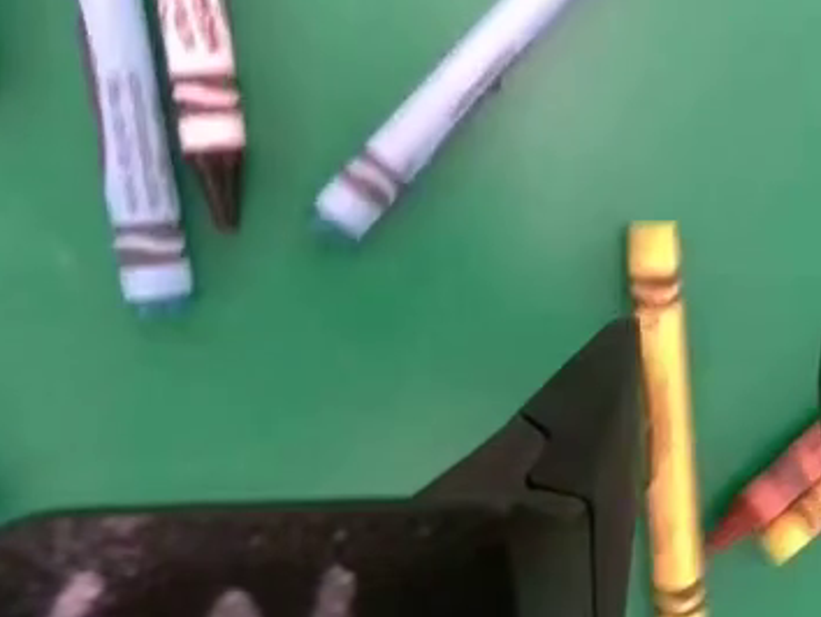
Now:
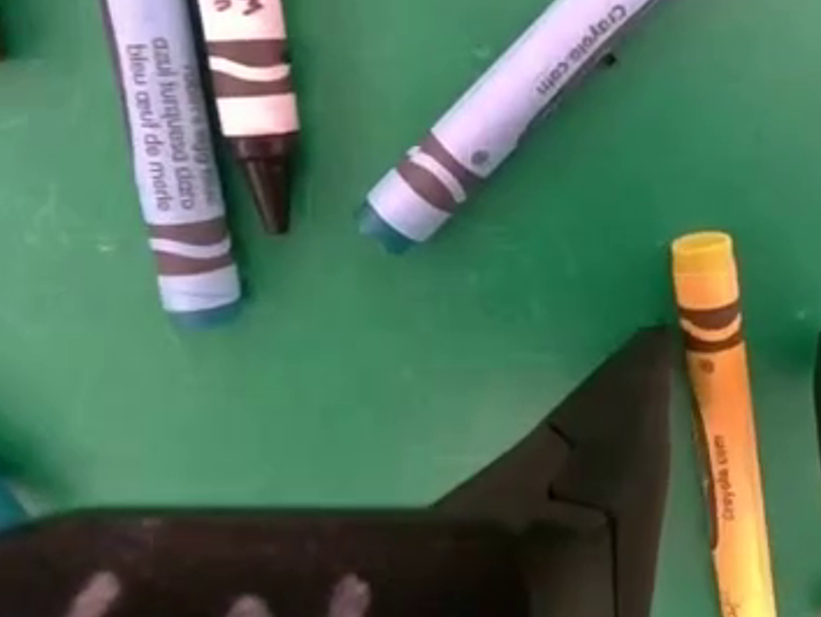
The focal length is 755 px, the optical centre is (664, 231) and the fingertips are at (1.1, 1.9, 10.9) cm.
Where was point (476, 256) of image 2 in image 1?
[401, 248]
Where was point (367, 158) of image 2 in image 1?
[305, 171]
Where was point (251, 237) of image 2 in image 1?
[201, 239]
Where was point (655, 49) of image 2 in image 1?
[533, 78]
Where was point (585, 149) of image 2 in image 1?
[485, 157]
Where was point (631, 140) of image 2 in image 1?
[521, 148]
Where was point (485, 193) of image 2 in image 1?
[407, 196]
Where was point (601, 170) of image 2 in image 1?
[499, 173]
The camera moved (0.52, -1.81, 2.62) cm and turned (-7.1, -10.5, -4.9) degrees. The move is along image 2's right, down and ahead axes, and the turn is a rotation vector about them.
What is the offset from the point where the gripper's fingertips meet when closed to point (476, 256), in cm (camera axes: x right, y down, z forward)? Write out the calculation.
Same point in image 1: (401, 248)
Lens distortion: small
With the camera's turn undone = (401, 248) rotated by (7.1, 10.5, 4.9) degrees = (551, 139)
Disparity in y = 139 - 256 = -117 px
Pixels from centre = 139 - 231 = -92 px
Depth = (focal length · move down - pixels from centre · move ahead) / disparity = (755 · (-1.81) - (-92) · 2.62) / (-117) = (-1366.55 - (-241.04)) / (-117) = -1125.51 / (-117) = 9.6 cm
Right of the camera = (x - centre x) · depth / focal length = (476 - 664) · 9.6 / 755 = -2.4 cm
Down from the camera = (y - centre y) · depth / focal length = (256 - 231) · 9.6 / 755 = 0.3 cm
Offset = (right, down, depth) - fingertips = (-2.4, 0.3, 9.6) - (1.1, 1.9, 10.9) = (-3.5, -1.6, -1.3) cm
Is that point where the fingertips would close? no
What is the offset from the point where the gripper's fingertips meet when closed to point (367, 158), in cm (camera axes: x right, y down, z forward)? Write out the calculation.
Same point in image 1: (305, 171)
Lens distortion: small
With the camera's turn undone = (305, 171) rotated by (7.1, 10.5, 4.9) degrees = (467, 59)
Disparity in x = 467 - 367 = 100 px
Pixels from centre = 467 - 664 = -197 px
Depth = (focal length · move right - pixels from centre · move ahead) / disparity = (755 · 0.52 - (-197) · 2.62) / 100 = (392.6 - (-516.14)) / 100 = 908.74 / 100 = 9.1 cm
Right of the camera = (x - centre x) · depth / focal length = (367 - 664) · 9.1 / 755 = -3.6 cm
Down from the camera = (y - centre y) · depth / focal length = (158 - 231) · 9.1 / 755 = -0.9 cm
Offset = (right, down, depth) - fingertips = (-3.6, -0.9, 9.1) - (1.1, 1.9, 10.9) = (-4.7, -2.8, -1.8) cm
Is that point where the fingertips would close? no
